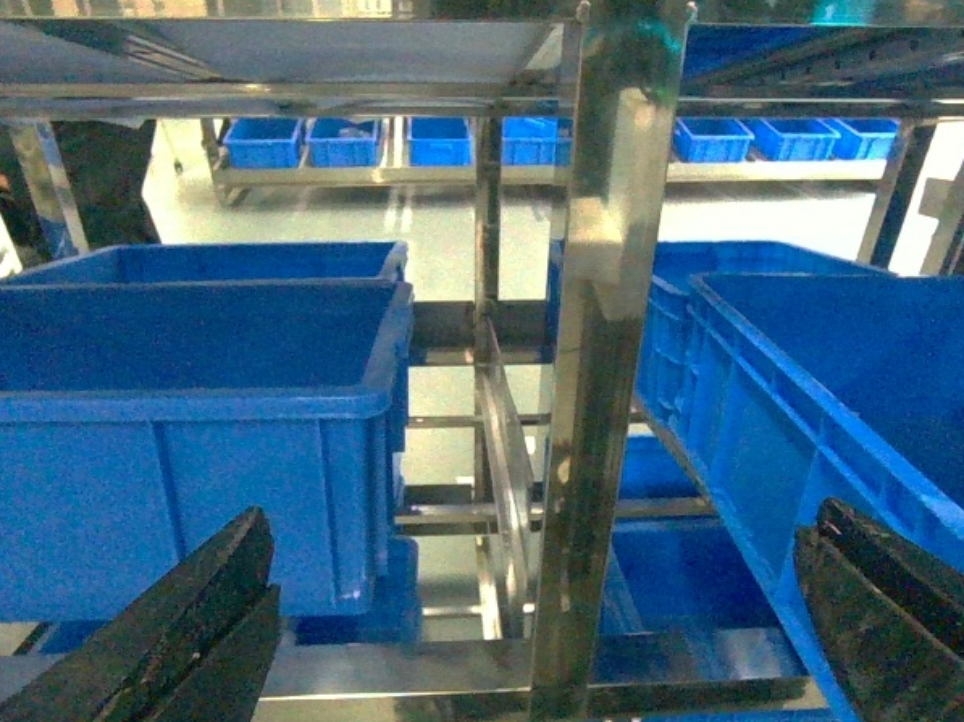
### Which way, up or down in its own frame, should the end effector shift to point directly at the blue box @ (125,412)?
It's down in the gripper's frame.

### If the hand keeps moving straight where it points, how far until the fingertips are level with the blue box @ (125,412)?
About 23.0 cm, forward only.

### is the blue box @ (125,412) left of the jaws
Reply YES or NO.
YES

